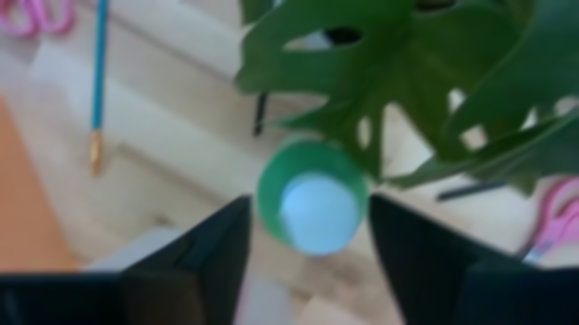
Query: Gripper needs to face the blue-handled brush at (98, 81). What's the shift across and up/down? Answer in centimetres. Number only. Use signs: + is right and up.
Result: -17.8, +3.0
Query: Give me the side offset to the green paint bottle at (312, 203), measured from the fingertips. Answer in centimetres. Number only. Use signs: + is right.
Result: -0.2
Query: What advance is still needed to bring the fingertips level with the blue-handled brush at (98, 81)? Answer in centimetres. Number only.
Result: 16.8
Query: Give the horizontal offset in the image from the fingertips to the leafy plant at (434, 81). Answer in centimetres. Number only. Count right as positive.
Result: +3.4
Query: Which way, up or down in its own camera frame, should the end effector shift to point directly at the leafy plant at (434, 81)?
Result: up
